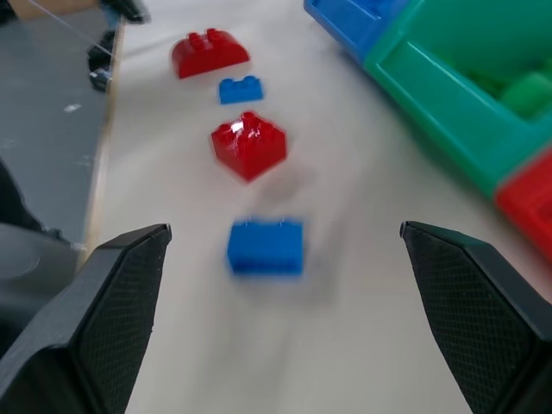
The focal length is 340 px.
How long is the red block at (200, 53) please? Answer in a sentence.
It's 5.6 centimeters long.
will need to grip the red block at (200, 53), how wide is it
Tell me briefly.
2.9 centimeters wide.
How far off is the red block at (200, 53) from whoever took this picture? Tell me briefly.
27.3 centimeters or so.
